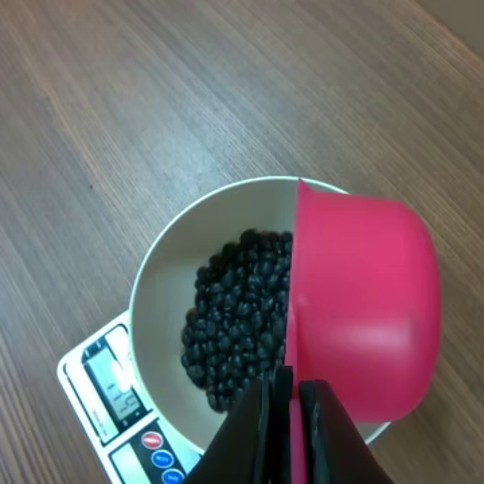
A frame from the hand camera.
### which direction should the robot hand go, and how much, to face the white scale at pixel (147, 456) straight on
left 99 millimetres, down 186 millimetres

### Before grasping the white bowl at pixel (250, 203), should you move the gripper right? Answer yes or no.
no

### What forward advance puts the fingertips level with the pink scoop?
32 millimetres

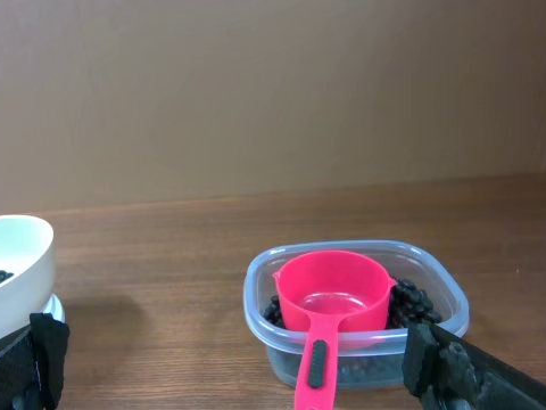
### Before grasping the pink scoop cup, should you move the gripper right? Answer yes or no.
yes

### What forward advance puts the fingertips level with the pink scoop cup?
198 millimetres

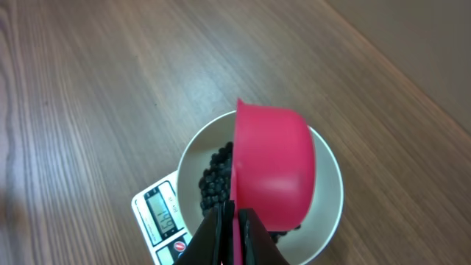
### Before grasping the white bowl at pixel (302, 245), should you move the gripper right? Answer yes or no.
yes

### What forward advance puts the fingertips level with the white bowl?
100 millimetres

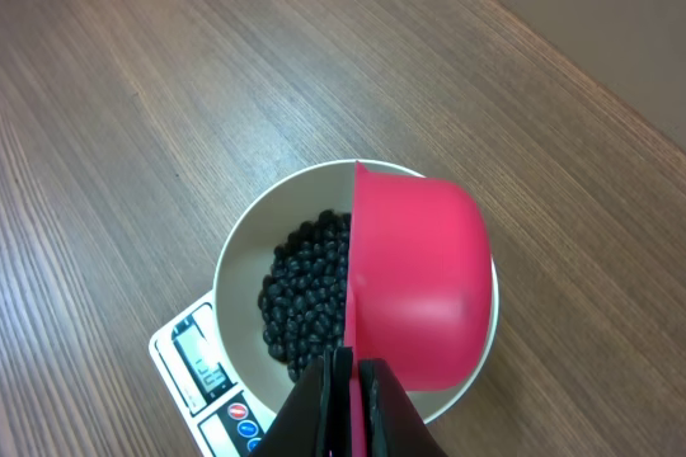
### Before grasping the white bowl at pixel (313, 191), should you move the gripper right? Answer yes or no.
no

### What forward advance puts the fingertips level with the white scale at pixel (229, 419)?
142 millimetres

